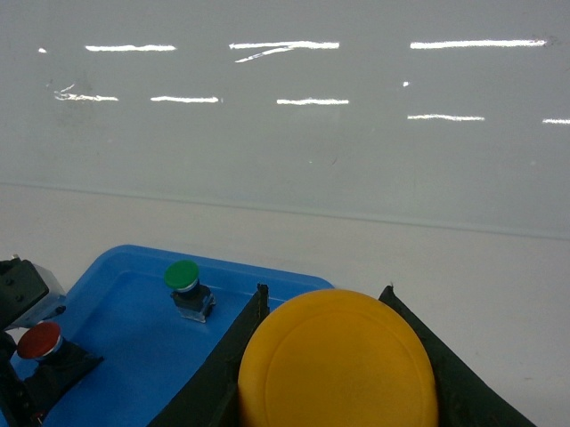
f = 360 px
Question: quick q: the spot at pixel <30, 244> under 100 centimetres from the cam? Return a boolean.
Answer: True

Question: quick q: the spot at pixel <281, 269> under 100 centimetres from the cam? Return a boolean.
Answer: True

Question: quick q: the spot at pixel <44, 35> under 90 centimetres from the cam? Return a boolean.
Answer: True

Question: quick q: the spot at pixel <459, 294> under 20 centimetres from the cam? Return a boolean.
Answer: False

